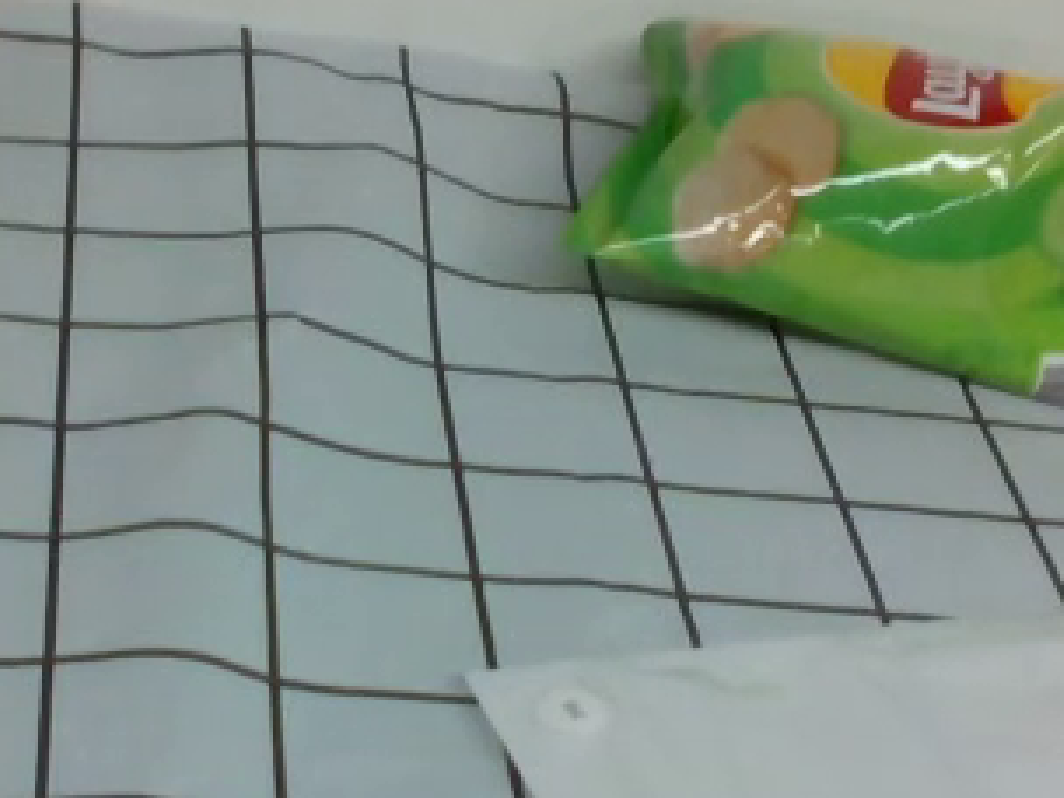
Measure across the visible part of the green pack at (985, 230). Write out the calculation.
Real size ≈ 7.8 cm
Endpoints: (964, 374), (1008, 76)
Apparent size = √((1008 - 964)² + (374 - 76)²) = 301 px
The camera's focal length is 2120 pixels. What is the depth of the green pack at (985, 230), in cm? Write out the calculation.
Depth = focal length × real size / apparent size = 2120 × 7.8 / 301 = 54.9 cm
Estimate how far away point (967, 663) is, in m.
0.491
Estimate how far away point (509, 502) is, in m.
0.503
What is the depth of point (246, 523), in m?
0.478
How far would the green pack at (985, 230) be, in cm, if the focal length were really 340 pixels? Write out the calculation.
Depth = focal length × real size / apparent size = 340 × 7.8 / 301 = 8.8 cm
